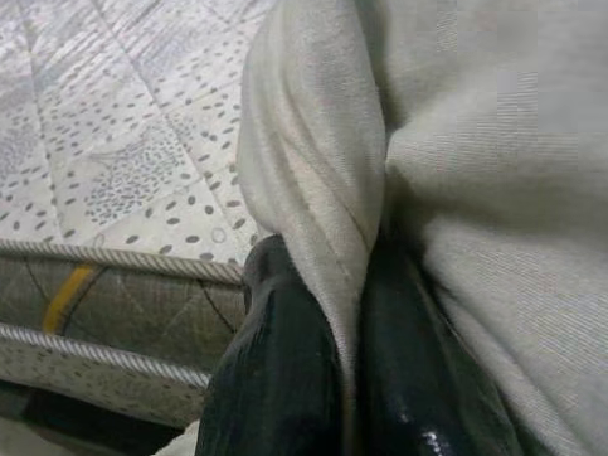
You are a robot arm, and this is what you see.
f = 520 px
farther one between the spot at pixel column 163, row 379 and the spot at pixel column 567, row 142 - the spot at pixel column 163, row 379
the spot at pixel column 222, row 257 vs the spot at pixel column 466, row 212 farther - the spot at pixel column 222, row 257
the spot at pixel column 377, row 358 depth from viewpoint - 62 mm
